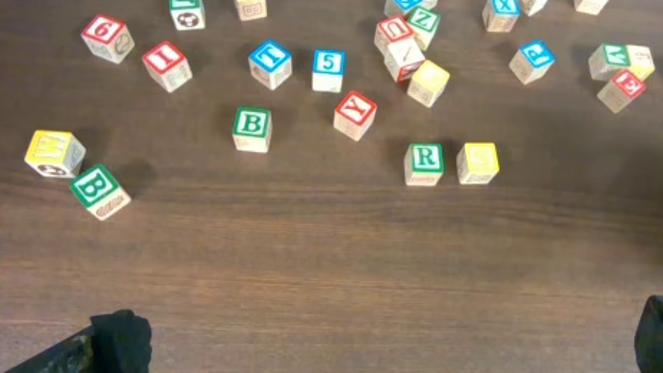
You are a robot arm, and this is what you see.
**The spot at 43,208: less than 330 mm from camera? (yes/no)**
no

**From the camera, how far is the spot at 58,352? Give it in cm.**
7.7 cm

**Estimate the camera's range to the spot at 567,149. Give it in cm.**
47.0 cm

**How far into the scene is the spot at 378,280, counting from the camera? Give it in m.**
0.411 m

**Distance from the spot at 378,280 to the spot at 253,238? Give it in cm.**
11.6 cm

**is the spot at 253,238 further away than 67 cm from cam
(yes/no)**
no

